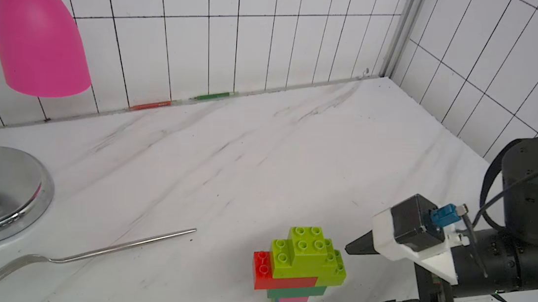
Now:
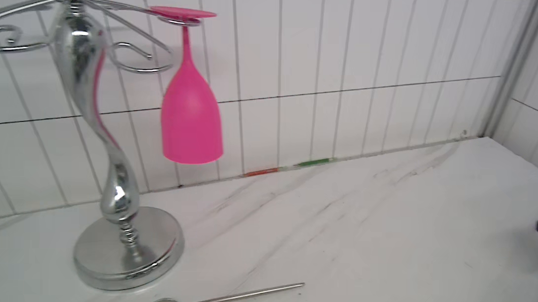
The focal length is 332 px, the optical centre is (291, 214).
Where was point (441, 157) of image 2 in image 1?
[341, 96]
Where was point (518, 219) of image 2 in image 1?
[400, 164]
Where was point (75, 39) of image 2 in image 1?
out of view
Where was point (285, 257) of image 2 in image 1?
[176, 201]
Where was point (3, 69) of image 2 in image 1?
out of view
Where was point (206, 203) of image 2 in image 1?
[82, 142]
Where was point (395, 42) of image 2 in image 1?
out of view
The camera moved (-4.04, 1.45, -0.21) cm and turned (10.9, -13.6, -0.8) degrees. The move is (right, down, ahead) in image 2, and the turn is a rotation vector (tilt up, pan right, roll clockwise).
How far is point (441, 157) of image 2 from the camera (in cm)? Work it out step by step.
Match in image 1: (341, 96)
Lens distortion: small, but non-square pixels can throw off triangulation
Depth: about 74.7 cm
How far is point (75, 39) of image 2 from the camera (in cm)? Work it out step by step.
Match in image 1: out of view, so can't triangulate
Depth: about 30.9 cm
